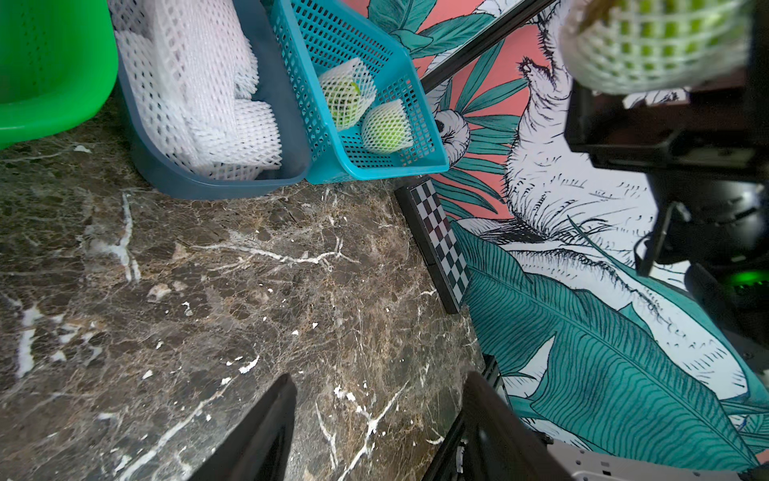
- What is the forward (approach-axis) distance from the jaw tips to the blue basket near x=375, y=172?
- 0.269 m
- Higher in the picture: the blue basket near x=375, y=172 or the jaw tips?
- the blue basket near x=375, y=172
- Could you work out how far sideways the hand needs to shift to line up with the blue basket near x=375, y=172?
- 0.003 m left
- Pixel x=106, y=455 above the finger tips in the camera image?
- no
